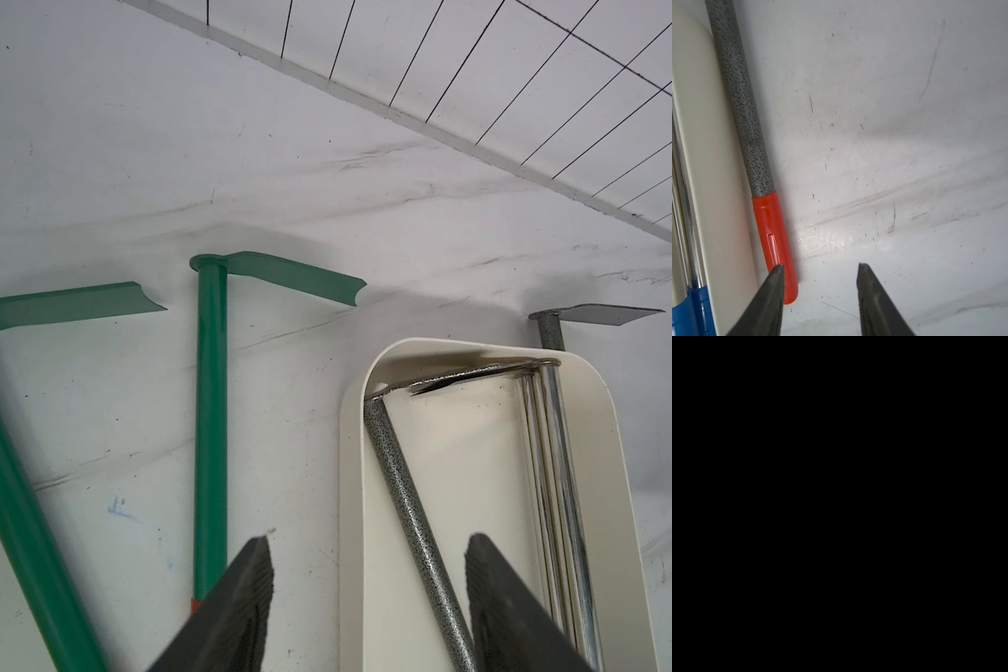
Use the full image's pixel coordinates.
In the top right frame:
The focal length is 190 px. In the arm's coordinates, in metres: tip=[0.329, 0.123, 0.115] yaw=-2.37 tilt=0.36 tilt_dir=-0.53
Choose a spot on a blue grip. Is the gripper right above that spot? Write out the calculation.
Blue grip: at (682, 316)
Spot straight below the gripper: (832, 209)
Gap right in the image ~ -0.121 m
Gap up in the image ~ -0.073 m
Image right, in the arm's axes = (cos(yaw), sin(yaw)) = (cos(-2.37), sin(-2.37)) = (-0.717, -0.697)
Image up, in the arm's axes = (-sin(yaw), cos(yaw)) = (0.697, -0.717)
Move = gap right * image right + gap up * image up = -0.121 * (-0.717, -0.697) + (-0.073) * (0.697, -0.717) = (0.036, 0.137) m
New position = tip + move = (0.329, 0.123) + (0.036, 0.137) = (0.365, 0.260) m
Length of the move = sqrt(0.036**2 + 0.137**2) = 0.142 m
Lined up (within 0.02 m)? 0.142 >= 0.02, so no
